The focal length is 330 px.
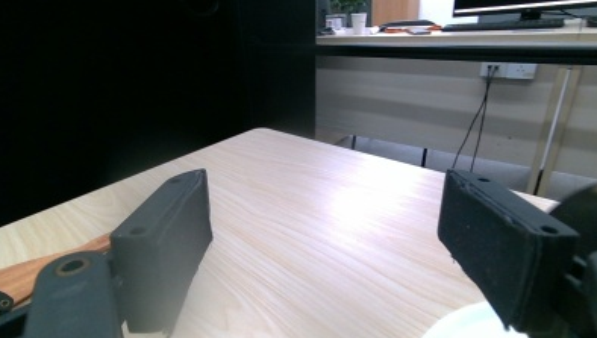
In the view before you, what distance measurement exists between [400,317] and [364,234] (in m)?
0.11

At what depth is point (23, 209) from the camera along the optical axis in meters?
1.09

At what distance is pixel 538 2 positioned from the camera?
4.396ft

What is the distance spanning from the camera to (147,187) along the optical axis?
20.15 inches

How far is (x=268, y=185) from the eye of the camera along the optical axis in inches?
19.14

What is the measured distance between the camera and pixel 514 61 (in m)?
0.88

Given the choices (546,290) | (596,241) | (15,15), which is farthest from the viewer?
(15,15)

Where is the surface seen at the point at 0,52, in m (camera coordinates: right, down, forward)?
(-0.879, -0.345, 0.959)

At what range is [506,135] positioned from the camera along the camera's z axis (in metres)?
1.29

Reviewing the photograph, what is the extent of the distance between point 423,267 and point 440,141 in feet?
4.17

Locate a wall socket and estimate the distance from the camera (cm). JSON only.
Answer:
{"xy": [509, 70], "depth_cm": 118.5}

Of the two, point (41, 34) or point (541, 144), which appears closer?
point (41, 34)

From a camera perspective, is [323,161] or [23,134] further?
[23,134]

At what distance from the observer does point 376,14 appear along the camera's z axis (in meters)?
4.01

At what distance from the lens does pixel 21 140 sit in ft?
3.43

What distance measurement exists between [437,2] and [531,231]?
4.25 metres

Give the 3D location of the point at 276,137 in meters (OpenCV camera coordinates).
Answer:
(-0.044, -0.065, 0.667)

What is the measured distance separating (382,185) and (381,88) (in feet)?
3.91
